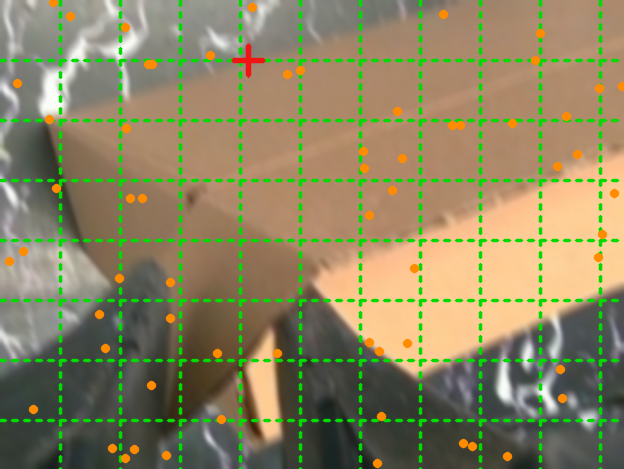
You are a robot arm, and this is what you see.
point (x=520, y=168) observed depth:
13.6 cm
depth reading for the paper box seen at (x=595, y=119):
15.2 cm
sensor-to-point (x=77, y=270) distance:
35.1 cm
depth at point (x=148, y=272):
13.0 cm
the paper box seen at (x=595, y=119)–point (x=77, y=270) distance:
25.0 cm
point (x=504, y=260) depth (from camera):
21.3 cm
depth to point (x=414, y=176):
14.0 cm
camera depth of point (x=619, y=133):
14.2 cm
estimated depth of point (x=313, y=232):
12.4 cm
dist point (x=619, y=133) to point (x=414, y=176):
3.4 cm
